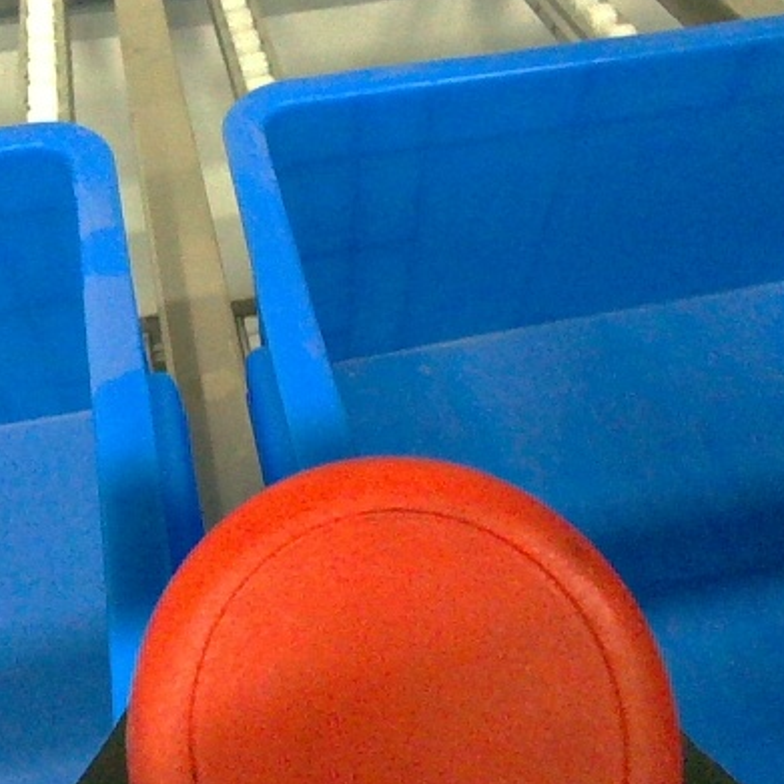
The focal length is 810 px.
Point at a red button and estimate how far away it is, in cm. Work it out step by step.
Pixel: (396, 660)
Opposite edges: (141, 657), (658, 657)
Apparent size = 658 − 141 = 517 px
True size ≈ 4.2 cm
Depth = focal length × true size ÷ apparent size = 810 × 4.2 ÷ 517 = 6.6 cm
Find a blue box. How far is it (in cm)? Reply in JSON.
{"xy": [546, 203], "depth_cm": 35.7}
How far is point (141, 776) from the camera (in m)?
0.063
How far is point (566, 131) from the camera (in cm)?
32.8
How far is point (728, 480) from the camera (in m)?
0.382
